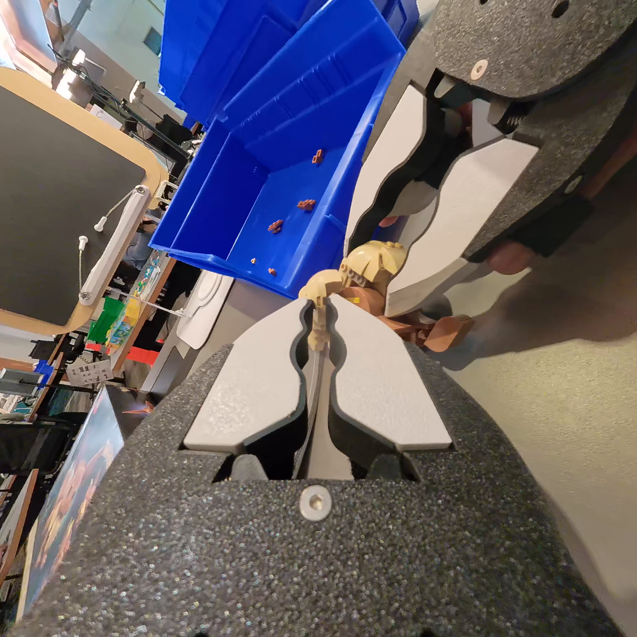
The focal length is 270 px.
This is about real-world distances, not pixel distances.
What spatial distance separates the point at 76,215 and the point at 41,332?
0.19 m

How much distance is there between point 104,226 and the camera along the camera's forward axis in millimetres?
435

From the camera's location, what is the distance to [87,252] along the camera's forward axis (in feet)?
1.40

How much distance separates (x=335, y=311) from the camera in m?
0.11

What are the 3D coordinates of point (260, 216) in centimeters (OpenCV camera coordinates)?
(-8.5, -15.2, 40.3)

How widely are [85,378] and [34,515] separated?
2.08 metres

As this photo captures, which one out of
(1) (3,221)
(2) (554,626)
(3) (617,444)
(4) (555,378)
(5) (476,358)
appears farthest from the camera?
(1) (3,221)

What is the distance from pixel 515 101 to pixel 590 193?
44 millimetres

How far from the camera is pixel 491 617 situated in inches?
1.47

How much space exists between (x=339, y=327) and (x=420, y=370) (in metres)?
0.03

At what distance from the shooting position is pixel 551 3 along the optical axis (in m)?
0.08

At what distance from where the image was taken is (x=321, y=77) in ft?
0.81

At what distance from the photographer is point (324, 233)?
0.646 feet

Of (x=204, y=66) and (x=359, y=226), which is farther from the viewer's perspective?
(x=204, y=66)

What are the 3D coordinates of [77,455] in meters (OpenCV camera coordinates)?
(-0.381, 0.217, 0.429)

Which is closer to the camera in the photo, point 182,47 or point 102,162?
point 182,47

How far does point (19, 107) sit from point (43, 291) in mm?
261

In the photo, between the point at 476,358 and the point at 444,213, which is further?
the point at 476,358

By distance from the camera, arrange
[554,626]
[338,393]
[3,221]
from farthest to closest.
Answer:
[3,221] > [338,393] > [554,626]

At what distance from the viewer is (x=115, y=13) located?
4967 mm

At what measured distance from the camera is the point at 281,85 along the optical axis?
0.922 ft

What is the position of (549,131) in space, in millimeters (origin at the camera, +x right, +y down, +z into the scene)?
(74, -59, 86)

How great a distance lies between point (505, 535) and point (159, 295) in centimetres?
186.3
